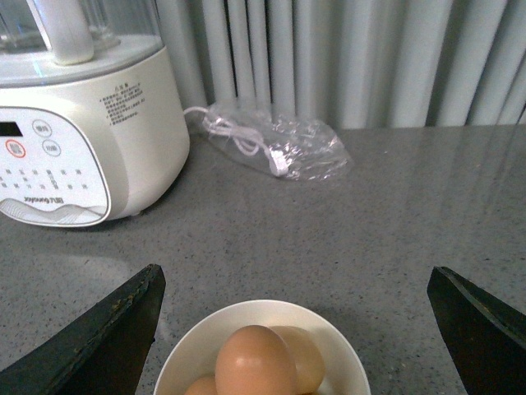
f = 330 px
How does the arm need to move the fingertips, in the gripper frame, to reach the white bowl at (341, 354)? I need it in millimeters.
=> 38 mm right, 105 mm down, 46 mm forward
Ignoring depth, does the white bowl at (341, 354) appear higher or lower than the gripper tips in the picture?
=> lower
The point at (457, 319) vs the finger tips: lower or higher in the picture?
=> lower
